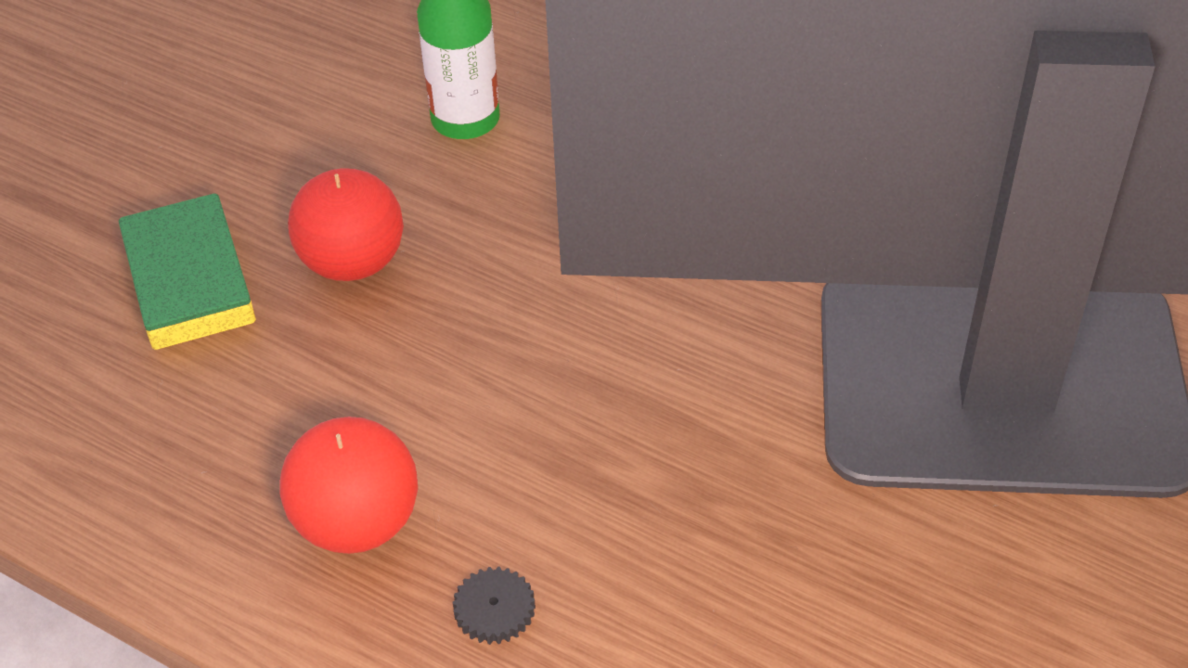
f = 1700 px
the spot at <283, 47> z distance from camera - 128cm
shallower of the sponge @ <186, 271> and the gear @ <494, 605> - the gear
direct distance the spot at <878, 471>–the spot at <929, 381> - 8cm
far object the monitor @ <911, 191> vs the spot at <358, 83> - the spot at <358, 83>
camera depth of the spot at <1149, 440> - 101cm
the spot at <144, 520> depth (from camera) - 100cm
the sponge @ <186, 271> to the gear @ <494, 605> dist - 32cm
